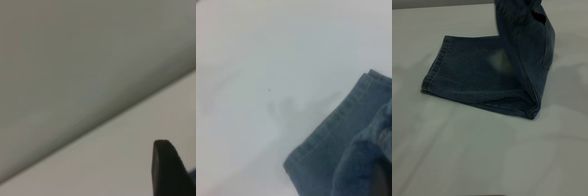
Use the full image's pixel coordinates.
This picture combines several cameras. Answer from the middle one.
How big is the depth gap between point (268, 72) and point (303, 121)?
3.7 inches
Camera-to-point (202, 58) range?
25.2 inches
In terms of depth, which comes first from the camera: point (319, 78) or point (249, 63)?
point (319, 78)
